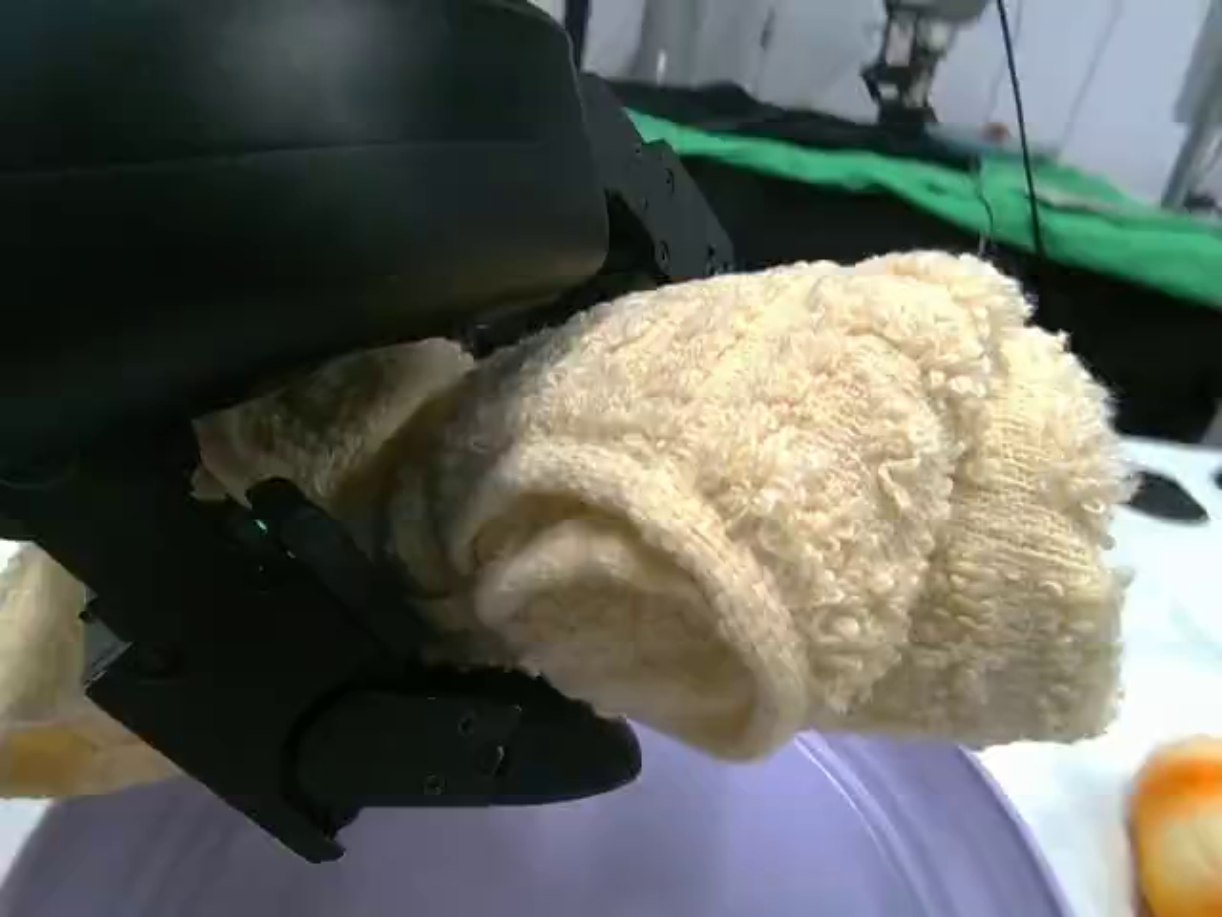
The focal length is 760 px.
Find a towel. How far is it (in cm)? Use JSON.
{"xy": [760, 415], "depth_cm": 7.3}
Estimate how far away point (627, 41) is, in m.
1.49
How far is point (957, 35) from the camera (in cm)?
107.1
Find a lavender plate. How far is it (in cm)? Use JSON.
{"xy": [842, 826], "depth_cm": 18.4}
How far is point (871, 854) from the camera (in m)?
0.18
